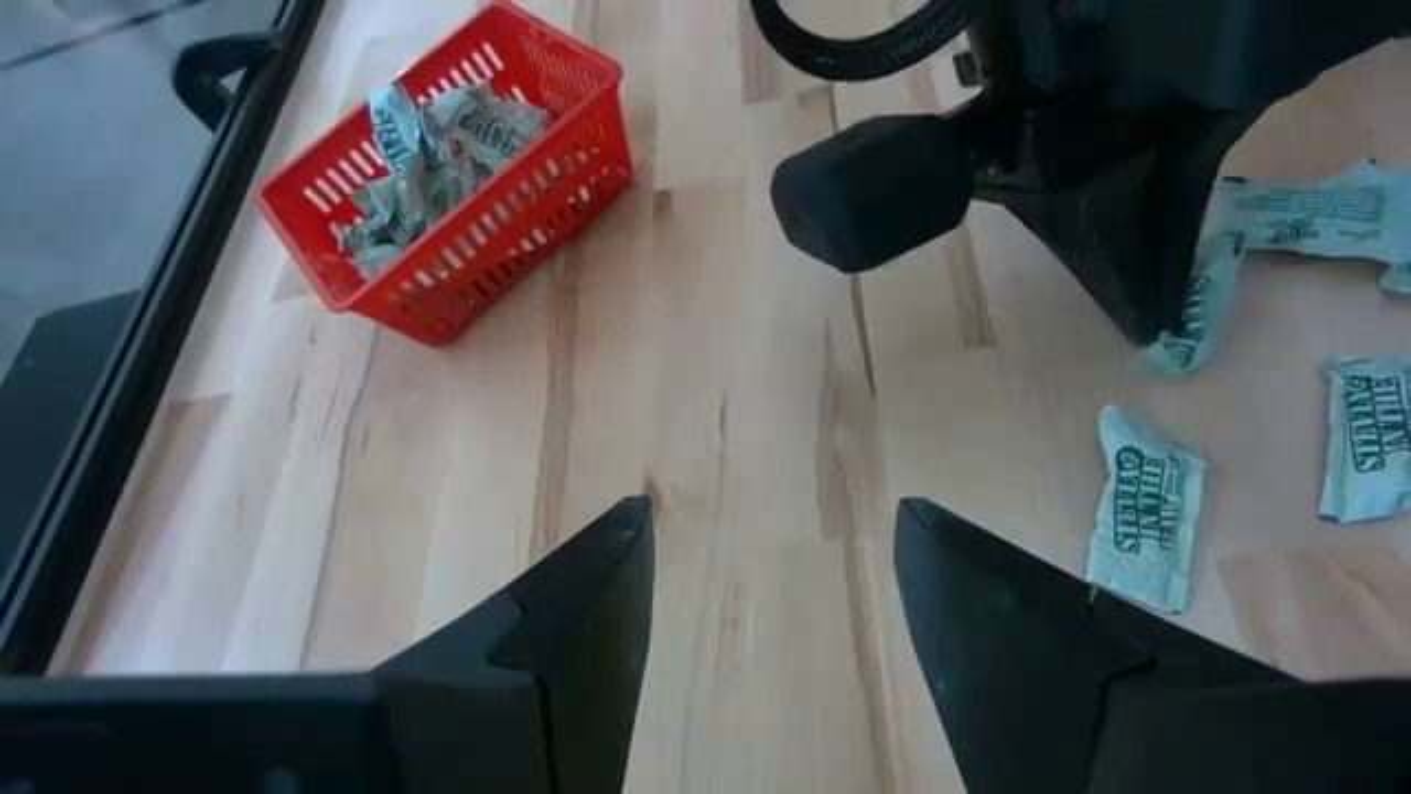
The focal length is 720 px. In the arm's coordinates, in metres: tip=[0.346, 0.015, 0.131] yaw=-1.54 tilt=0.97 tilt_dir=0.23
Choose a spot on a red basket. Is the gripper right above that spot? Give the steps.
Red basket: at (565, 177)
Going straight down, the gripper lands at: (864, 696)
Error right in the image ≈ -0.097 m
Error up in the image ≈ 0.205 m
Image right, in the arm's axes = (cos(yaw), sin(yaw)) = (cos(-1.54), sin(-1.54)) = (0.031, -1.000)
Image up, in the arm's axes = (-sin(yaw), cos(yaw)) = (1.000, 0.031)
Move = error right · image right + error up · image up = -0.097 · (0.031, -1.000) + 0.205 · (1.000, 0.031) = (0.202, 0.103) m
New position = tip + move = (0.346, 0.015) + (0.202, 0.103) = (0.548, 0.118) m
Length of the move = √(0.202² + 0.103²) = 0.227 m
Lined up (within 0.02 m)? 0.227 ≥ 0.02, so no
